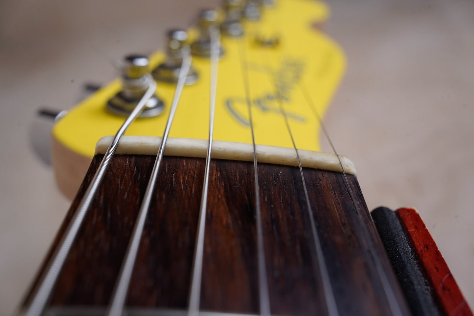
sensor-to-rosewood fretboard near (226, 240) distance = 62mm
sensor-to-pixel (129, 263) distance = 57mm
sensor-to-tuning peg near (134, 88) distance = 95mm
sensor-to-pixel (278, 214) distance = 66mm
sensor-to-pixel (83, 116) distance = 94mm
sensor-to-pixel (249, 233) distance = 63mm
